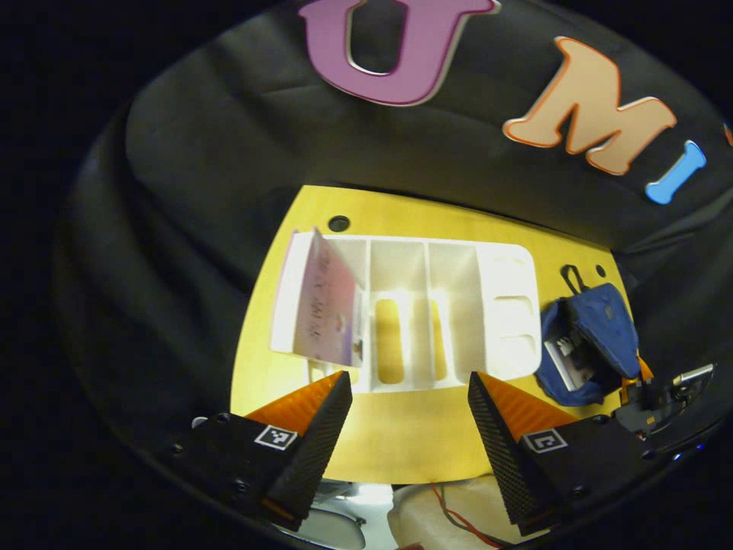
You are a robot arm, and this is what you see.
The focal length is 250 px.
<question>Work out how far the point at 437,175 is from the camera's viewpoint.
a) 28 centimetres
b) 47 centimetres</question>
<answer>b) 47 centimetres</answer>
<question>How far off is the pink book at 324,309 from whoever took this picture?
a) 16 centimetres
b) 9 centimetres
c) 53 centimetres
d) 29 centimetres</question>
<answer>d) 29 centimetres</answer>
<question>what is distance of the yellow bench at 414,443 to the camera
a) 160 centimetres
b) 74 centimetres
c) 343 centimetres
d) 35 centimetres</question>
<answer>d) 35 centimetres</answer>
